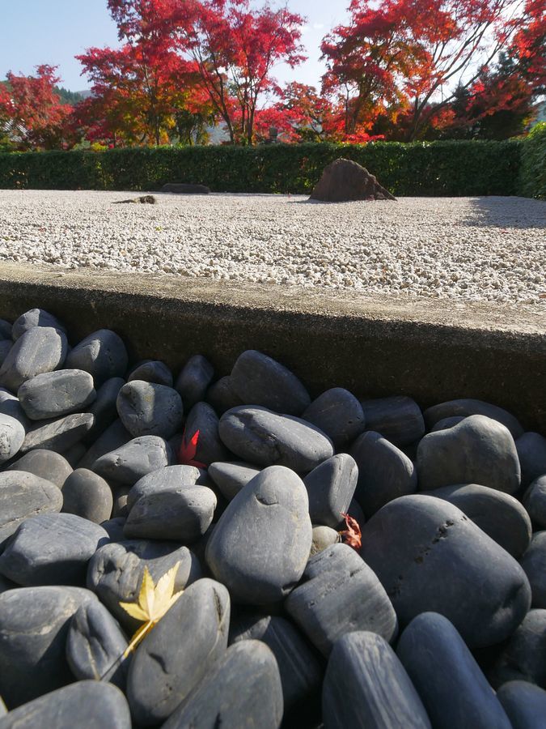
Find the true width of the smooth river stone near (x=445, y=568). 78 millimetres
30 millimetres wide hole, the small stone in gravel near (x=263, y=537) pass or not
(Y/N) N
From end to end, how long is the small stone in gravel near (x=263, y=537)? 91 millimetres
